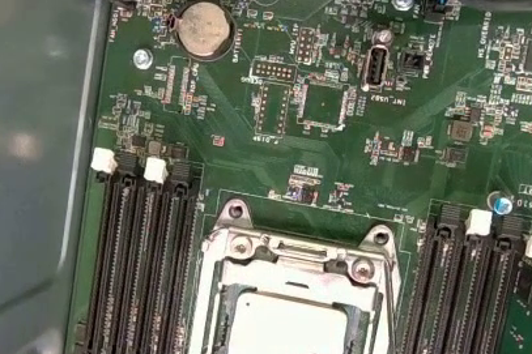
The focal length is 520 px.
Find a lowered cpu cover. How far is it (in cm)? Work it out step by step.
Position in the image: (299, 255)
Edges: (195, 310), (395, 337)
Span in the image = sqrt((395 - 195)^2 + (337 - 310)^2) = 202 px
Real span ≈ 7.7 cm
Distance = focal length * real span / span in the image = 520 * 7.7 / 202 = 19.8 cm
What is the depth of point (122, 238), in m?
0.208
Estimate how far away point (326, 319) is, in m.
0.192
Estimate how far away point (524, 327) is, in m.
0.169
